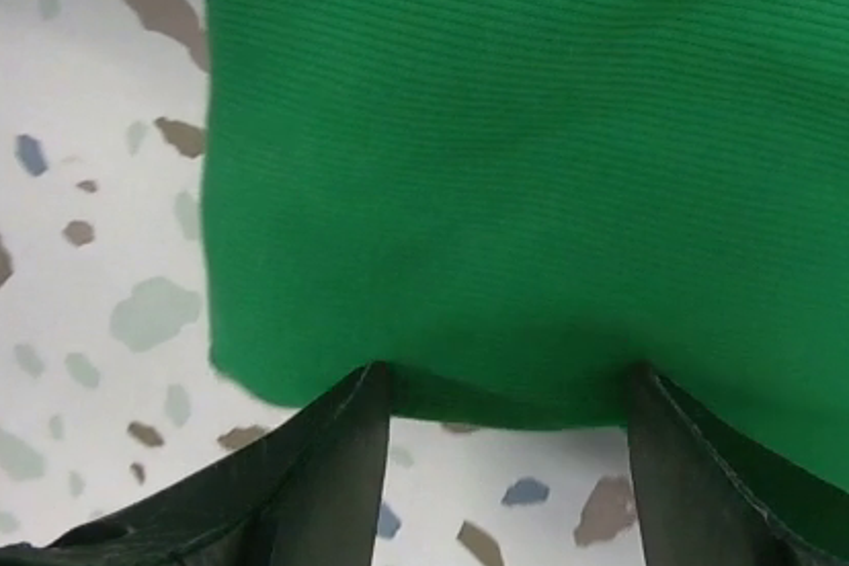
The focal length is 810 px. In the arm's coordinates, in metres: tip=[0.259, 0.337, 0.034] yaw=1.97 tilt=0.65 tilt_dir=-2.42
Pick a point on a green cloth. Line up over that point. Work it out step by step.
Green cloth: at (745, 87)
Where the gripper would land: (510, 378)
Error right in the image ≈ 0.039 m
Error up in the image ≈ 0.054 m
Image right, in the arm's axes = (cos(yaw), sin(yaw)) = (cos(1.97), sin(1.97)) = (-0.389, 0.921)
Image up, in the arm's axes = (-sin(yaw), cos(yaw)) = (-0.921, -0.389)
Move = error right × image right + error up × image up = 0.039 × (-0.389, 0.921) + 0.054 × (-0.921, -0.389) = (-0.065, 0.015) m
Goal = tip + move = (0.259, 0.337) + (-0.065, 0.015) = (0.194, 0.352) m
Distance to move = √((-0.065)² + 0.015²) = 0.067 m
Already lined up (within 0.02 m)? 0.067 ≥ 0.02, so no
